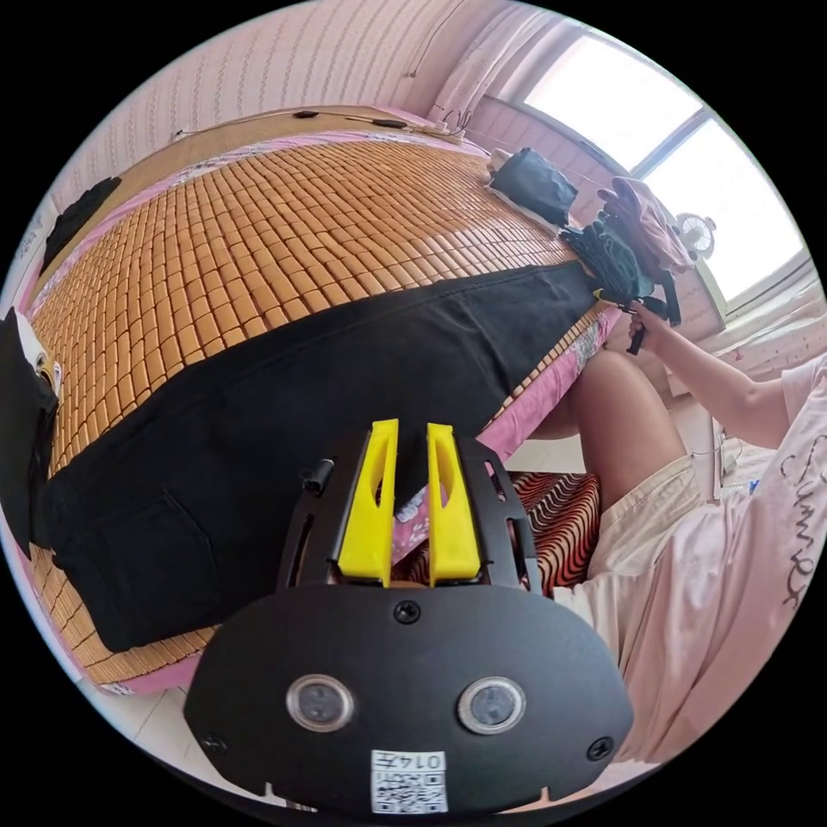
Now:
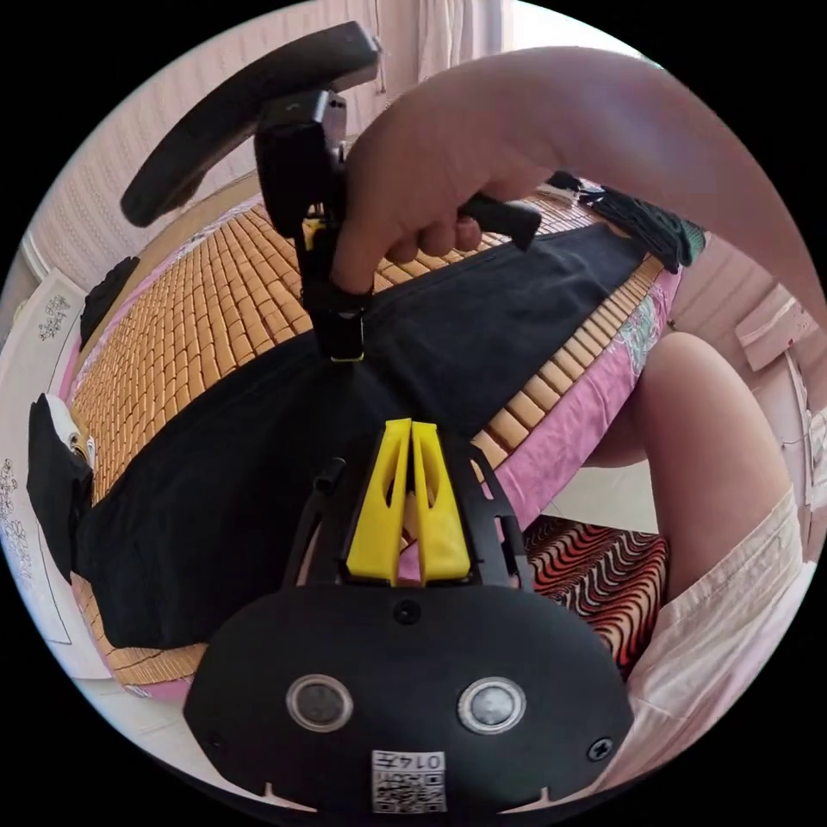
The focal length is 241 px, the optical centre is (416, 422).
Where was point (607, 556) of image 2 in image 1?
[551, 491]
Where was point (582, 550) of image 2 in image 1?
[530, 490]
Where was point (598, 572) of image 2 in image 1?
[549, 499]
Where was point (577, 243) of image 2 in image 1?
[559, 275]
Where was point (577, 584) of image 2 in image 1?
[536, 507]
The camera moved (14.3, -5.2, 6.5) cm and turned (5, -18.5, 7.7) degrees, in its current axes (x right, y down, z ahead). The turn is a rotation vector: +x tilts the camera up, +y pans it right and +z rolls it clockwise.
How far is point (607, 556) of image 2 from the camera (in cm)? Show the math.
Match in image 1: (551, 491)
Lens distortion: too large to triangulate
Depth: about 21.2 cm
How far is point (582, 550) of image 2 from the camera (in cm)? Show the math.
Match in image 1: (530, 490)
Lens distortion: too large to triangulate
Depth: about 25.7 cm
